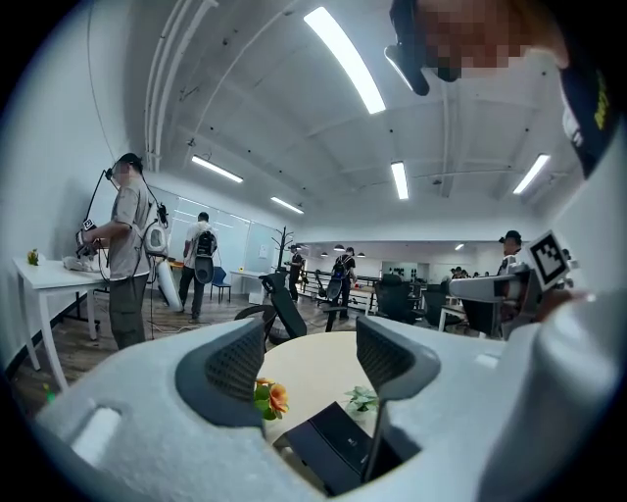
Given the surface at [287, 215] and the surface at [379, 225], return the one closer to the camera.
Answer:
the surface at [379, 225]
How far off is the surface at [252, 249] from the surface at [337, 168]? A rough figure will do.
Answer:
roughly 3.6 m
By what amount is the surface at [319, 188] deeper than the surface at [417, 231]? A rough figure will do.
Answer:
roughly 1.1 m
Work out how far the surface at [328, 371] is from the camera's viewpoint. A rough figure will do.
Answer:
roughly 0.4 m
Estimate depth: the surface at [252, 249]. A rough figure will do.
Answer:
roughly 4.7 m
